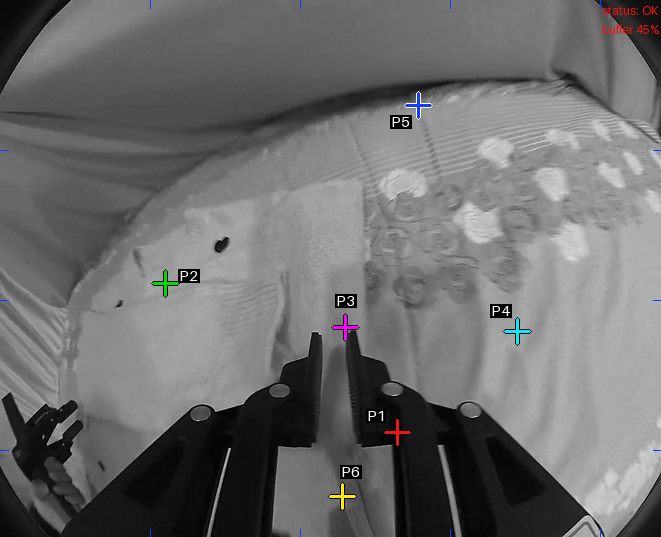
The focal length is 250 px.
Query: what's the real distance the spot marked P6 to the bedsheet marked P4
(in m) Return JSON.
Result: {"answer_m": 0.143}
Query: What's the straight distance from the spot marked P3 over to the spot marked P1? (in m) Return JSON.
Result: {"answer_m": 0.092}
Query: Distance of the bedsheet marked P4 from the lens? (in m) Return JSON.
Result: {"answer_m": 0.123}
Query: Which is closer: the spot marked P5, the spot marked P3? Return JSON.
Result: {"answer": "spot marked P3"}
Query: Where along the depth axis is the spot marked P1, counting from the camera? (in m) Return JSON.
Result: {"answer_m": 0.062}
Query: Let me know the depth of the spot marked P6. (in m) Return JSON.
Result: {"answer_m": 0.106}
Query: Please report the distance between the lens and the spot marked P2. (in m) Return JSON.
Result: {"answer_m": 0.243}
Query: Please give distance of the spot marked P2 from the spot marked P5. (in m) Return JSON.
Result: {"answer_m": 0.351}
